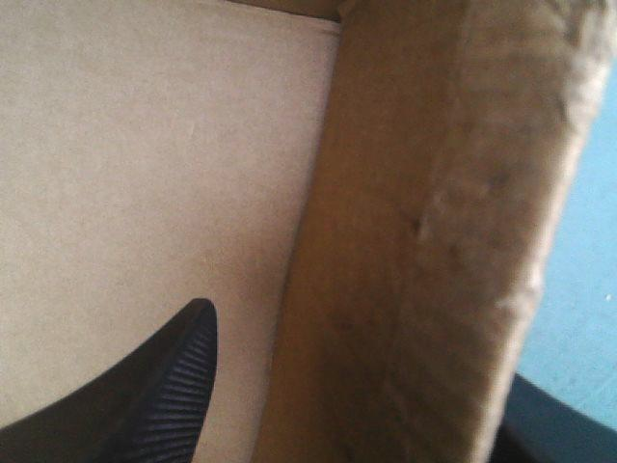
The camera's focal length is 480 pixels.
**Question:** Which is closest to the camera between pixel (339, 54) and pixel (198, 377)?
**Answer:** Pixel (198, 377).

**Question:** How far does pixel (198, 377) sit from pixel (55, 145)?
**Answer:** ~10.4 centimeters.

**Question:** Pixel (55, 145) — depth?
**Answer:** ~16.4 centimeters.

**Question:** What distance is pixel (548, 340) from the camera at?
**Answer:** ~15.9 centimeters.

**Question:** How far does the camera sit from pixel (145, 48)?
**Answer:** ~15.8 centimeters.

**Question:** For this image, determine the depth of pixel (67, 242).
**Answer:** ~16.7 centimeters.

